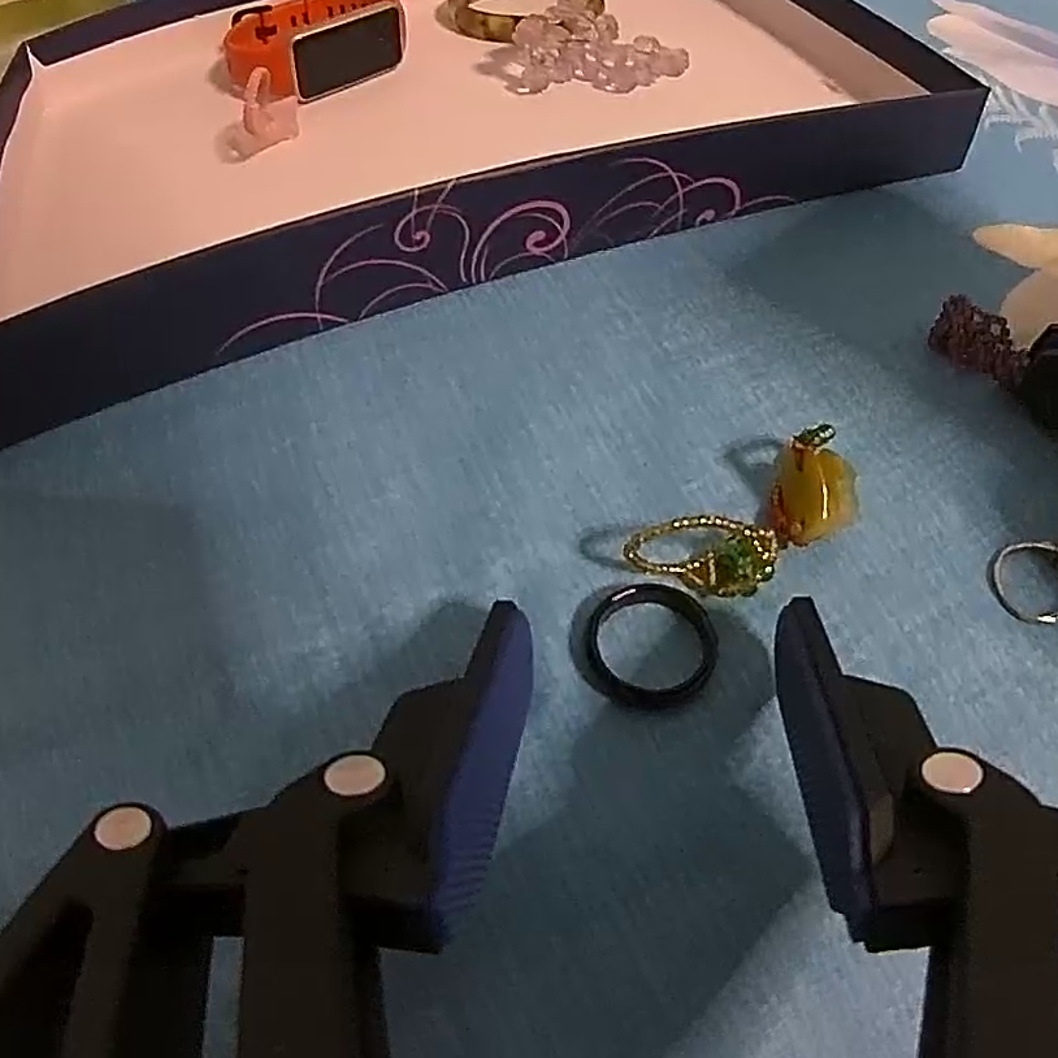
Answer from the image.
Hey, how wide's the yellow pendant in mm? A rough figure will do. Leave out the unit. 17
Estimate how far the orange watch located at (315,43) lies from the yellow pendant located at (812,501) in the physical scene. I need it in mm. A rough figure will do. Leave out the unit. 205
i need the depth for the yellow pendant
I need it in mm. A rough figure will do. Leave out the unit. 143
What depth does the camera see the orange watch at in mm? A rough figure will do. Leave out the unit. 218
